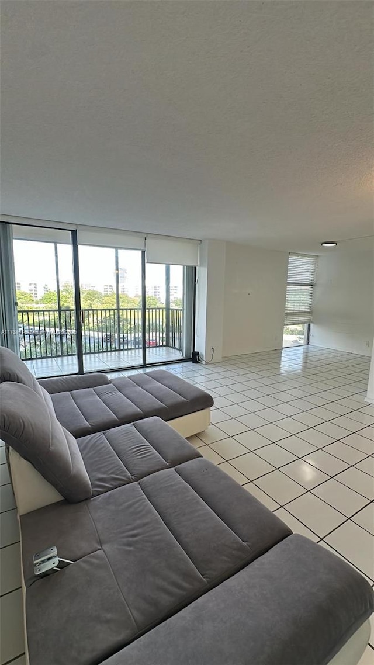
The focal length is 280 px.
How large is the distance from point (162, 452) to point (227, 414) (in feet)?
5.31

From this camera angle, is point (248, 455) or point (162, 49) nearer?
point (162, 49)

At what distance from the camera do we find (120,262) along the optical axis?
4.77 m

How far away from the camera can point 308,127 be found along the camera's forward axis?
4.77 feet

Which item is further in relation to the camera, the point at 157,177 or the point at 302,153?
the point at 157,177

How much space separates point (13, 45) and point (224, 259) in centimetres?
440

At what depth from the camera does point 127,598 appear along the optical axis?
0.92 metres

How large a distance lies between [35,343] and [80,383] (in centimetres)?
319

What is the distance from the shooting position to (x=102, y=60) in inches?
41.9

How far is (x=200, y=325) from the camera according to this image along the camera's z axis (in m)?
5.32

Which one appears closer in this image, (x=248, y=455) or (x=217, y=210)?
(x=248, y=455)

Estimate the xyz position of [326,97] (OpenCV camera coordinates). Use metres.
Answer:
(0.61, -1.03, 1.23)

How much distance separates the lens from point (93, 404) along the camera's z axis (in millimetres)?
2416

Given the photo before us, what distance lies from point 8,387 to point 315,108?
2038mm

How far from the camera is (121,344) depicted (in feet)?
19.9

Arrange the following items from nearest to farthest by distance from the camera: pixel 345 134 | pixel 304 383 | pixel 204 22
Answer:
1. pixel 204 22
2. pixel 345 134
3. pixel 304 383

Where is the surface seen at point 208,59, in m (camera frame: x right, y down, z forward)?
(0.08, -1.01, 1.04)

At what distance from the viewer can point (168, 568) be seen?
1.02 metres

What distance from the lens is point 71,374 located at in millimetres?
4559

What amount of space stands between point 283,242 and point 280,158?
11.6ft

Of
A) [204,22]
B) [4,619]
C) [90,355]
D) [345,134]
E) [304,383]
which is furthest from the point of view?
[90,355]

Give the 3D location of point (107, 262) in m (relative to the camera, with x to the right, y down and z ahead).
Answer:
(-1.32, -1.16, 4.68)

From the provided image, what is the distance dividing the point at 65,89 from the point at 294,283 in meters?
6.51
